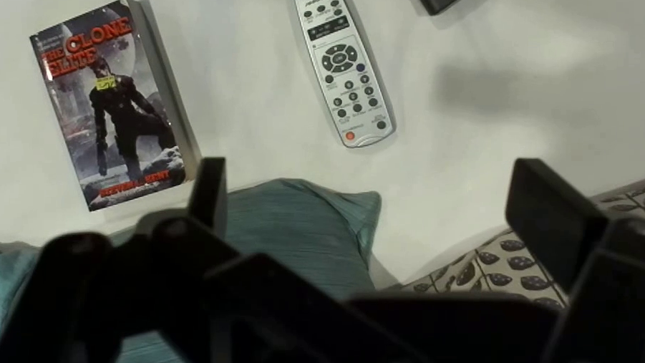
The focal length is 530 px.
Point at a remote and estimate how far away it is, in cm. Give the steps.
Pixel: (343, 62)
Edge pixels: (311, 60), (361, 42)
Apparent size = √((361 − 311)² + (60 − 42)²) = 53 px
Physical size ≈ 4.6 cm
Depth = focal length × physical size / apparent size = 530 × 4.6 / 53 = 46.0 cm
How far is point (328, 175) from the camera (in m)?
0.474
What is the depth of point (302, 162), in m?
0.478
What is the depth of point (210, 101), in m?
0.488
